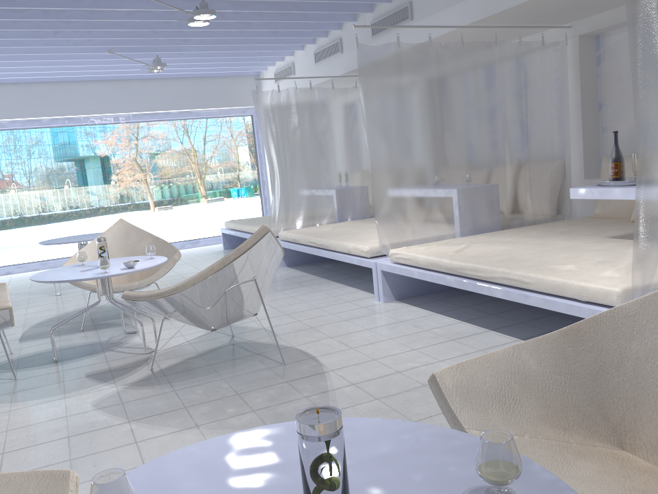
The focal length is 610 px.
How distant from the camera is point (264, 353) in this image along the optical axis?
3495 mm

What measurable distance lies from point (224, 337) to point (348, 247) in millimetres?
1354

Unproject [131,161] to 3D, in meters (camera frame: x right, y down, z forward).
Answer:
(-3.30, -1.43, 10.13)

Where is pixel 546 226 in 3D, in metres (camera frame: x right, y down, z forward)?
(1.67, -0.16, 4.66)

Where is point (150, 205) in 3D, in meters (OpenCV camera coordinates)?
(-3.03, -0.70, 10.32)

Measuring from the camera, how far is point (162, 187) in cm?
1038

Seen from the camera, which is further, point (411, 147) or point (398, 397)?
point (411, 147)

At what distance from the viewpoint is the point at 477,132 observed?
475 cm

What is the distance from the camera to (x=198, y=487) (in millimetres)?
1011

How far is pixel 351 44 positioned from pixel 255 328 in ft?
11.9

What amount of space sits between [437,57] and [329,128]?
2.19 metres

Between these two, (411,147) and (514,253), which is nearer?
(514,253)

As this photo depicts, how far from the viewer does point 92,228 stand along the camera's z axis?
392 inches

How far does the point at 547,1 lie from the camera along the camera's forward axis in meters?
4.17

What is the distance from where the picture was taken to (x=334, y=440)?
2.56 ft

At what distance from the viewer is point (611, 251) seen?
11.0ft

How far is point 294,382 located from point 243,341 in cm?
89

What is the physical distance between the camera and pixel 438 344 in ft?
11.0

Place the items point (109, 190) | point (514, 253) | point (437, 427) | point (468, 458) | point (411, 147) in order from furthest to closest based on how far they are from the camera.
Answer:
point (109, 190) → point (411, 147) → point (514, 253) → point (437, 427) → point (468, 458)

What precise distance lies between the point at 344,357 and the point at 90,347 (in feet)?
5.96

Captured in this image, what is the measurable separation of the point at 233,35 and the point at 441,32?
2.45 meters

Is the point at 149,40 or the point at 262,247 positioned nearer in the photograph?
the point at 262,247

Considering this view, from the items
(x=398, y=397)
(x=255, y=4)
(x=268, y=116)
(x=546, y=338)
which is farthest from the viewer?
(x=268, y=116)
